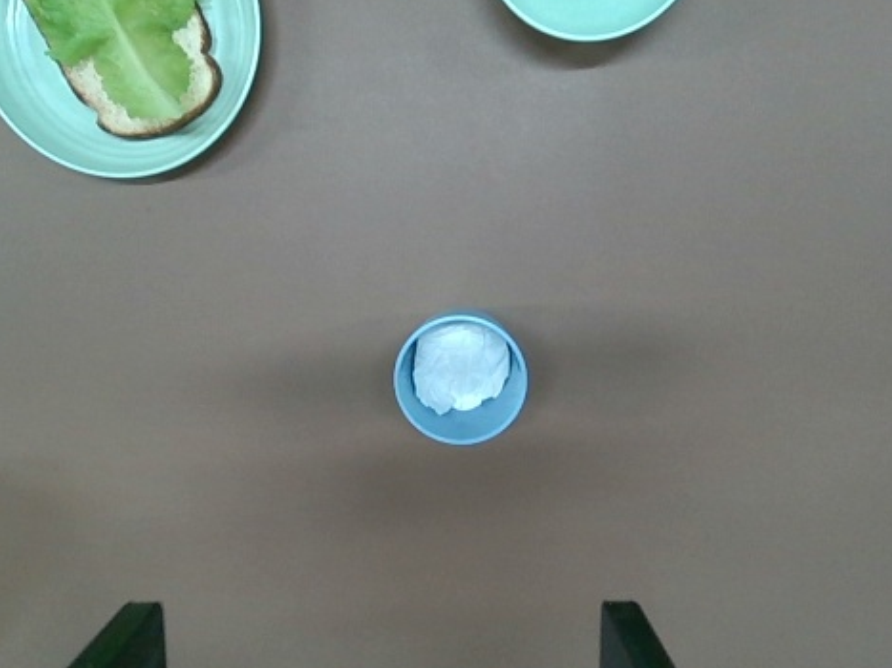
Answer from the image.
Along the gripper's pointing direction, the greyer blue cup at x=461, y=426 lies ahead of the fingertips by 32.4 cm.
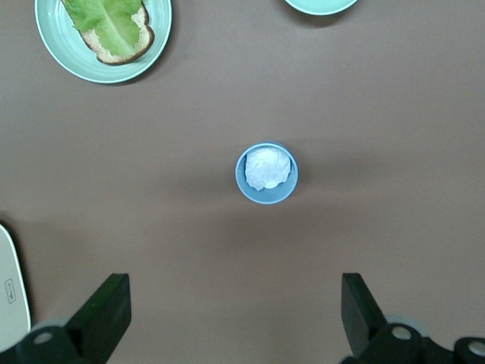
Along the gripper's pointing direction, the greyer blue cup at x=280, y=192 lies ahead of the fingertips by 33.3 cm.
